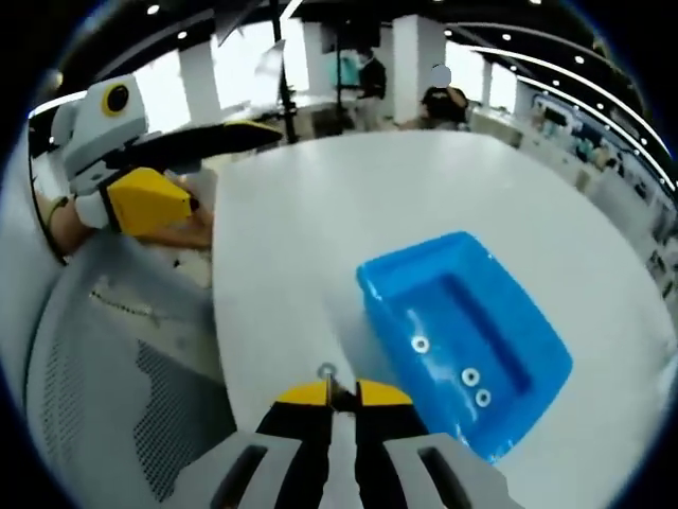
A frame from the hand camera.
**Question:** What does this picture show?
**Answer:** A gripper with yellow-tipped fingers is over a white table, next to a blue tray with small white rings in it.

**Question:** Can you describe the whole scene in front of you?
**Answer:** A white table holds a blue tray with a few small ring-shaped pieces inside, and another ring lies near my yellow-tipped gripper. On the left is a second gripper-like device with yellow parts, with a person's hand close to it. Behind the table is a large, bright indoor space with people and windows.

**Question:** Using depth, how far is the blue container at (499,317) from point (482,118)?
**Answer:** 313.6 centimetres

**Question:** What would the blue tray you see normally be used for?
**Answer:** Holding or sorting small items.

